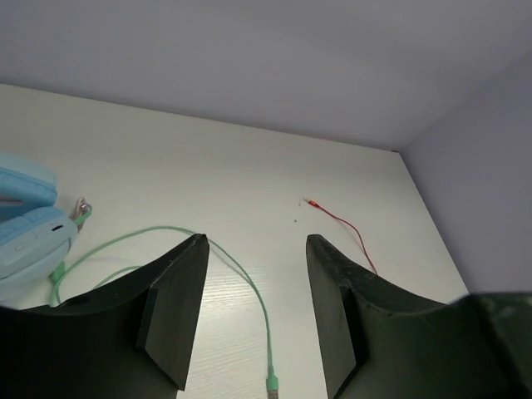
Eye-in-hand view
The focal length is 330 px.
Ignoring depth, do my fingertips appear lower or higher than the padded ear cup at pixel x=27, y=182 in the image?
Lower.
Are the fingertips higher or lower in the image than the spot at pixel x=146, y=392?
Higher.
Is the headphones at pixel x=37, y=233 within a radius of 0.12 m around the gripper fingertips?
Nope.
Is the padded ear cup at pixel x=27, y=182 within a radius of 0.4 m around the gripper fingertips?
Yep.
